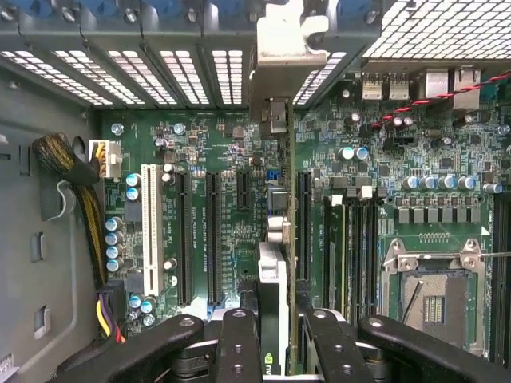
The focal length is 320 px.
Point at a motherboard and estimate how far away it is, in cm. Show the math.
Location: (396, 223)
Endpoints: (110, 232), (495, 222)
Span in pixels = √((495 - 110)² + (232 - 222)²) = 385 px
True span ≈ 27.3 cm
Depth = focal length × true span / span in pixels = 320 × 27.3 / 385 = 22.7 cm
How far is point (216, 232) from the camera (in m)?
0.22
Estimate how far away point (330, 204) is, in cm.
20.5
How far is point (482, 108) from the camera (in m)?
0.22
